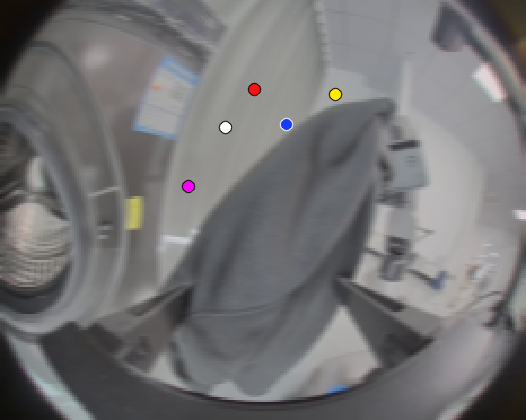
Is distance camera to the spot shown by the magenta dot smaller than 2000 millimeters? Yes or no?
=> Yes
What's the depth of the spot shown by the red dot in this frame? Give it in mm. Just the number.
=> 780
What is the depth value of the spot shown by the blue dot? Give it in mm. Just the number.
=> 1412
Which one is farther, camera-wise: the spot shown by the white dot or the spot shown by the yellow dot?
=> spot shown by the yellow dot
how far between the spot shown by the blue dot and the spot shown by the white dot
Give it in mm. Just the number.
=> 889
